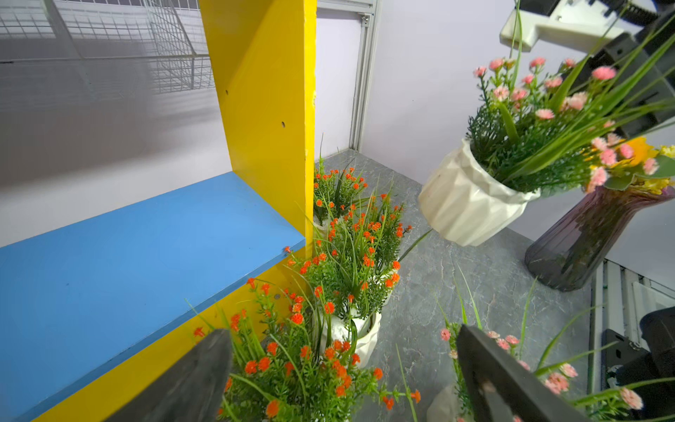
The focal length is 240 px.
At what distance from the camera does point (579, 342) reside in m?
0.384

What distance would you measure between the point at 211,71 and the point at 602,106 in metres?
0.418

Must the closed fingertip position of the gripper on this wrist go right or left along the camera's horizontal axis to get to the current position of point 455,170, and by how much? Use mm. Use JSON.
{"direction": "right", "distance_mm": 108}

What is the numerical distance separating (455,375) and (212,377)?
1.189 feet

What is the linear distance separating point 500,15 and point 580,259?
47.7 cm

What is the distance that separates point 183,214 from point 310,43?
26.0cm

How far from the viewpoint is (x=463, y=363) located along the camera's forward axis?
91mm

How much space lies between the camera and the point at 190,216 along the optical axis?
1.034 feet

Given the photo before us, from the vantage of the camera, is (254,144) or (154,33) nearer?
(254,144)

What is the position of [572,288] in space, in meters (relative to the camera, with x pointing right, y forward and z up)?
(0.447, 0.455, -0.145)

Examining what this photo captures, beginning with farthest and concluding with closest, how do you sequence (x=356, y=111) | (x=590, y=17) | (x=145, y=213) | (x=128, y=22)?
(x=356, y=111), (x=128, y=22), (x=145, y=213), (x=590, y=17)

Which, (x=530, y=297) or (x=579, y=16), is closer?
(x=579, y=16)

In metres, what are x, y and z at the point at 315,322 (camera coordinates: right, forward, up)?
(-0.023, 0.223, -0.101)

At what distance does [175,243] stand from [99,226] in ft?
0.334

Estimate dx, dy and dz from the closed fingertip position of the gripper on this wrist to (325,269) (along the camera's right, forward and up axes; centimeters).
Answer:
(-1.6, 15.6, -1.1)

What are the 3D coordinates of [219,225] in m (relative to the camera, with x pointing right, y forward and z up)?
(-0.157, 0.308, -0.021)

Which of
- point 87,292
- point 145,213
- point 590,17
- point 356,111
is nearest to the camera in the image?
point 590,17

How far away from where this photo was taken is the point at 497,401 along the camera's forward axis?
0.235 feet

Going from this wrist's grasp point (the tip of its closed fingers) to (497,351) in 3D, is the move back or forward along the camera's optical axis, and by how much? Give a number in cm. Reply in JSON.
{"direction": "back", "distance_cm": 1.9}

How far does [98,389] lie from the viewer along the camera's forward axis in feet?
0.642

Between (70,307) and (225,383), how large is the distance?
23.5 cm

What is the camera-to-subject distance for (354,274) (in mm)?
256

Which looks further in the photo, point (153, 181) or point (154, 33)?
point (153, 181)

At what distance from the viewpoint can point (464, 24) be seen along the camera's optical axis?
0.540 metres

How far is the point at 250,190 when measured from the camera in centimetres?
36.9

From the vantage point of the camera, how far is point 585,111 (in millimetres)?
157

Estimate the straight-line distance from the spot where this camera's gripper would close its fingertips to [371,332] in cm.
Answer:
21.2
